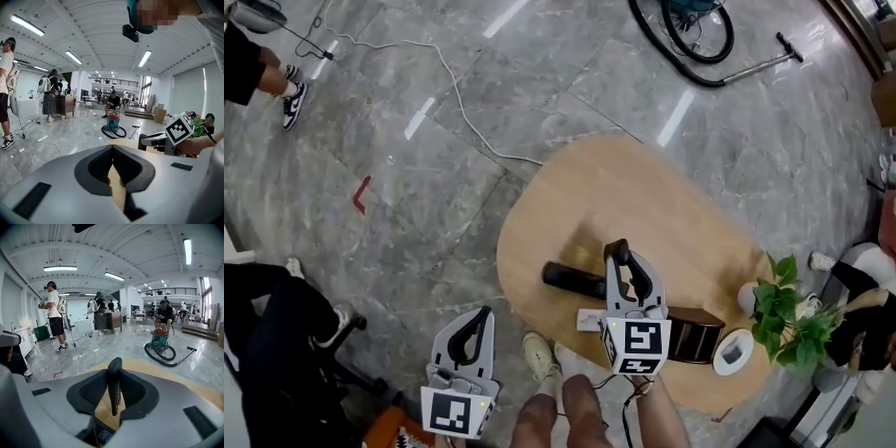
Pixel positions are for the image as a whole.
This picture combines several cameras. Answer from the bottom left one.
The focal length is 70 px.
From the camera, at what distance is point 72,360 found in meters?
1.06

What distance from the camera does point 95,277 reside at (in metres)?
2.99

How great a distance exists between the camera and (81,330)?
10.032ft

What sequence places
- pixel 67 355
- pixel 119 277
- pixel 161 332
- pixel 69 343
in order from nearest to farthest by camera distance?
pixel 161 332
pixel 67 355
pixel 69 343
pixel 119 277

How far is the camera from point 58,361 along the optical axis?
3.408ft

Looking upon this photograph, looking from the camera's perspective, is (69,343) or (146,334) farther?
(146,334)

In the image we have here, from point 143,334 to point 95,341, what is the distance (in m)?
1.61

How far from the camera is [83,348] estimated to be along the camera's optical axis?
1.47m

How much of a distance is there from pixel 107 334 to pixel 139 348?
4.555 feet

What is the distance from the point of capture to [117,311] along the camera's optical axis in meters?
2.35

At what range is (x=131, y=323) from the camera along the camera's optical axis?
4.25m

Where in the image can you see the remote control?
(113, 385)

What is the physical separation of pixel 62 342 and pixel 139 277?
479.4 centimetres

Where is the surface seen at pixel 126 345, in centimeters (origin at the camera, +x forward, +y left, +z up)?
(147.0, -32.2, -22.3)

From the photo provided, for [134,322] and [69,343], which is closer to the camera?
[69,343]

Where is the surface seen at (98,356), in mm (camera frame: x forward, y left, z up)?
(1168, 244, -372)

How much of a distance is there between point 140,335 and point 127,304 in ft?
10.77

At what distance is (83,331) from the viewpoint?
3097 mm
